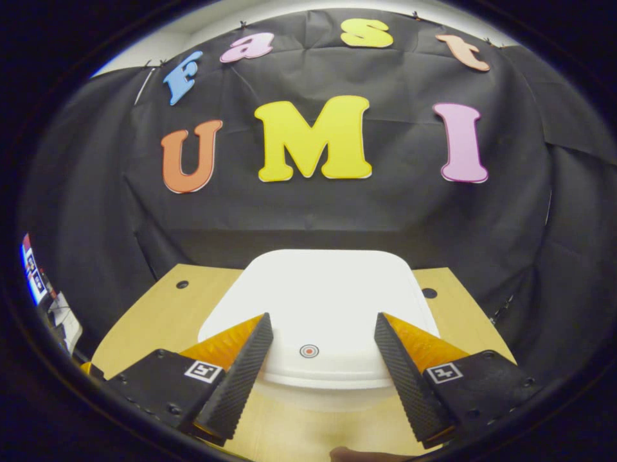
Of the surface at column 371, row 233 and the surface at column 421, row 156, is the latter farther from the camera? Reply YES or NO. Answer: NO
camera to the table at column 182, row 284 distance pls
Report lengths in cm. Number only. Answer: 66.0
depth check: the surface at column 222, row 227 vs the surface at column 455, row 156, which is farther Answer: surface at column 222, row 227
How far is the surface at column 407, row 371 from where the picture was taken (cm)? Number only. Answer: 7.0
I'd like the distance from the camera to the surface at column 378, row 156. Report lengths in cm. Number only. Answer: 53.2
How far away does the surface at column 304, row 384 sit from the point where this was shot (cm)? Number only. Answer: 10.5
Measure how far the surface at column 421, row 156 and the table at column 182, row 284 are from each other. Report lengths in cm. Number only. Answer: 96.0
